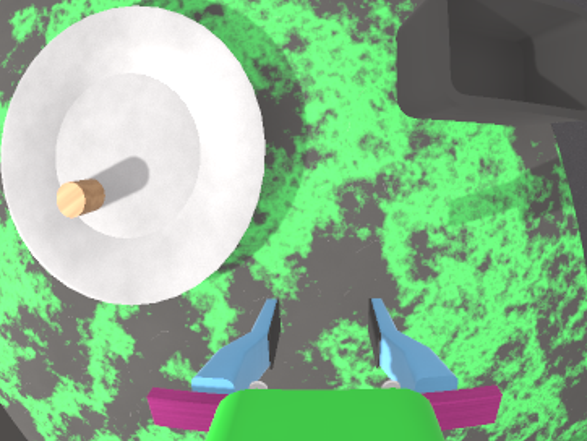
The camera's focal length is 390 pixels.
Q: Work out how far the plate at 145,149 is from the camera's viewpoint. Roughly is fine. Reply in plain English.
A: From the viewpoint of this photo, the plate at 145,149 is 0.22m away.
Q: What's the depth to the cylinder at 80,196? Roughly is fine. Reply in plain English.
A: The cylinder at 80,196 sits 0.20m from the camera.
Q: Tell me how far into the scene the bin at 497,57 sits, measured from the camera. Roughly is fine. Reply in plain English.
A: The camera sees the bin at 497,57 at a depth of 0.21m.
